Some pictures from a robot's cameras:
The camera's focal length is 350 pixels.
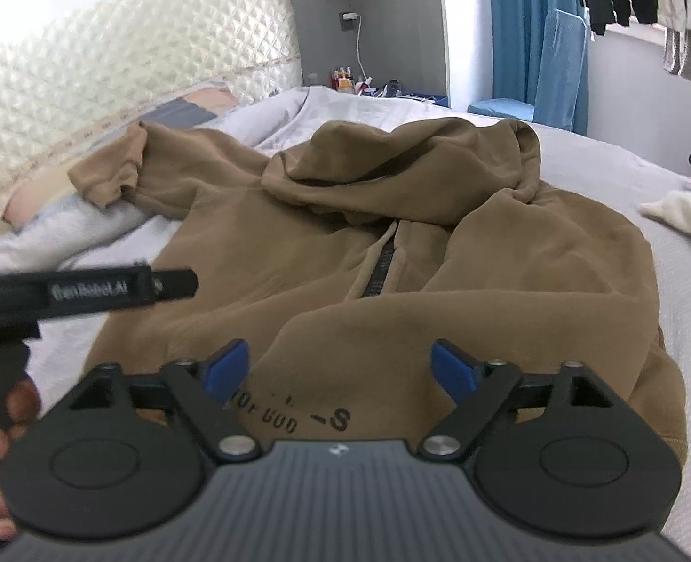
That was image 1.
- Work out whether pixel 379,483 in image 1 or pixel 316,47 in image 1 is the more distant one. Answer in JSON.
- {"answer": "pixel 316,47 in image 1"}
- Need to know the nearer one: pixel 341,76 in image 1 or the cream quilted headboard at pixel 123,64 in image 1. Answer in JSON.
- {"answer": "cream quilted headboard at pixel 123,64 in image 1"}
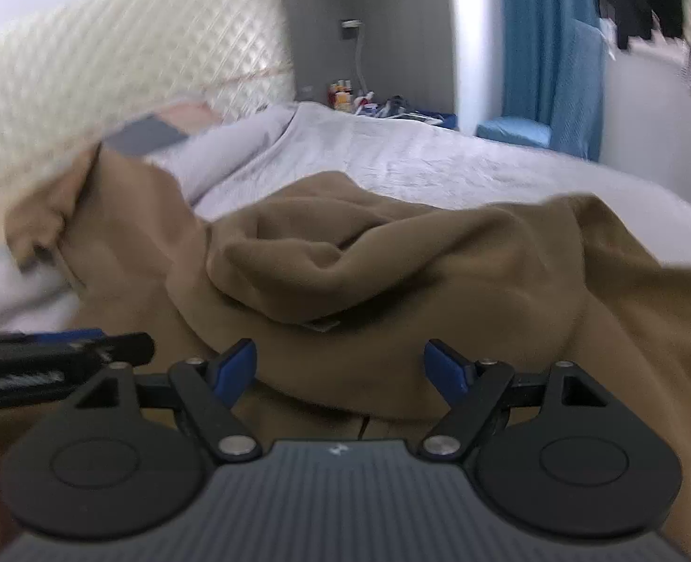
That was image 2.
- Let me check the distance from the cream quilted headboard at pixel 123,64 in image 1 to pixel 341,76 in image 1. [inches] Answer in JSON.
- {"answer_in": 41.5}
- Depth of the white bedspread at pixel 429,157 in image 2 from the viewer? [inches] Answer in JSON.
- {"answer_in": 23.8}
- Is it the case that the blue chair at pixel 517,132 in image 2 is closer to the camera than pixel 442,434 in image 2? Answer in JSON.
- {"answer": false}
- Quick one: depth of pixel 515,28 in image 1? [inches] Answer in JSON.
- {"answer_in": 66.3}
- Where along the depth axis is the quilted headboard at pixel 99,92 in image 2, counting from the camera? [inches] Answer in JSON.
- {"answer_in": 25.1}
